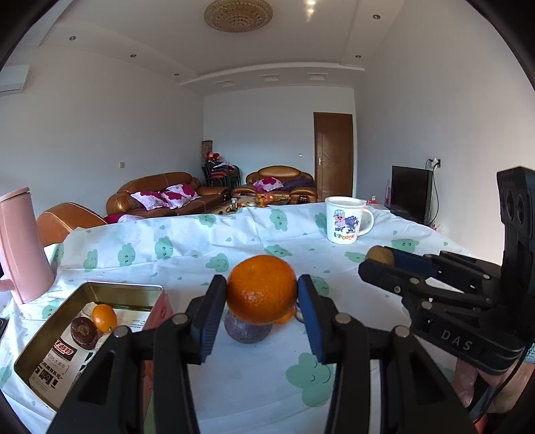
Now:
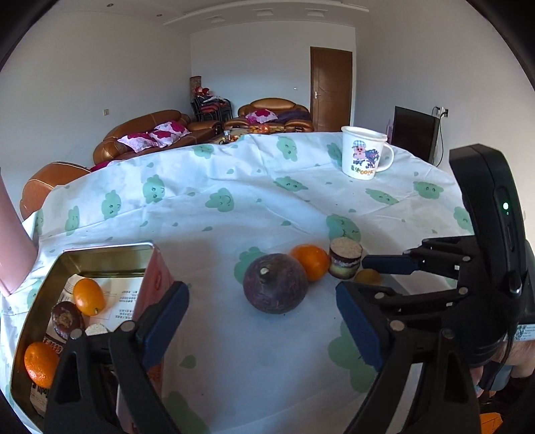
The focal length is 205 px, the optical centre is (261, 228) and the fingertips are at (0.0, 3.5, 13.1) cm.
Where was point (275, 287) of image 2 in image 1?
[245, 320]
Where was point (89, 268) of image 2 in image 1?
[106, 300]
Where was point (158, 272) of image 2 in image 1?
[163, 307]
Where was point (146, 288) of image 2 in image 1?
[152, 318]
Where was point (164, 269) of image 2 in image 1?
[168, 306]
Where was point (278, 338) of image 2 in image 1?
[247, 361]
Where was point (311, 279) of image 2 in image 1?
[278, 322]
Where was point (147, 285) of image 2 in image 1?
[154, 316]
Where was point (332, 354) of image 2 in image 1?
[289, 376]
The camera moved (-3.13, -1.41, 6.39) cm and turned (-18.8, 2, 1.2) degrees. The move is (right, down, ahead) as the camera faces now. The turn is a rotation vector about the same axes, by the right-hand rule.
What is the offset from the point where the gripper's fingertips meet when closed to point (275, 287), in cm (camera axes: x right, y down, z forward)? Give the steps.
In image 1: (245, 320)
Lens distortion: too large to triangulate
Depth ≈ 13.9 cm
Right of the camera = (x − centre x) × depth ÷ focal length = (275 − 261) × 13.9 ÷ 205 = 0.9 cm
Down from the camera = (y − centre y) × depth ÷ focal length = (287 − 228) × 13.9 ÷ 205 = 4.0 cm
Offset = (right, down, depth) − fingertips = (0.9, 4.0, 13.9) − (0.0, 3.5, 13.1) = (0.9, 0.5, 0.8) cm
Would closing now pinch that exact spot? maybe
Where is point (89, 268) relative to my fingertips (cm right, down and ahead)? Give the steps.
In image 1: (106, 300)
Lens distortion: too large to triangulate
Depth ≈ 17.7 cm
Right of the camera ≈ -20.6 cm
Down from the camera ≈ 4.8 cm
Offset = (right, down, depth) − fingertips = (-20.6, 4.8, 17.7) − (0.0, 3.5, 13.1) = (-20.6, 1.3, 4.6) cm
Would closing now pinch that exact spot? no
